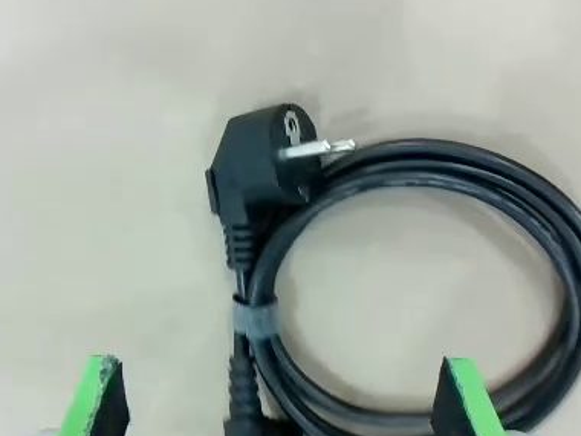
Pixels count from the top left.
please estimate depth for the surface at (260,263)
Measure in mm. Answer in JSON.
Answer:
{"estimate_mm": 210}
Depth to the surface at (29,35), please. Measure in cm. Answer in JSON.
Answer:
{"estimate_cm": 21.8}
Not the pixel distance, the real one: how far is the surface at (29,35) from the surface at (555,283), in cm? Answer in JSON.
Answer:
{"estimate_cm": 25.1}
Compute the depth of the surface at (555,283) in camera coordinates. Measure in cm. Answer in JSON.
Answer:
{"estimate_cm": 21.3}
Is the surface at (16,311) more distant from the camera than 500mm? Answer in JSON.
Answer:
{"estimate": false}
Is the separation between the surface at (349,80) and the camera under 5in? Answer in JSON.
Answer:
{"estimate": false}
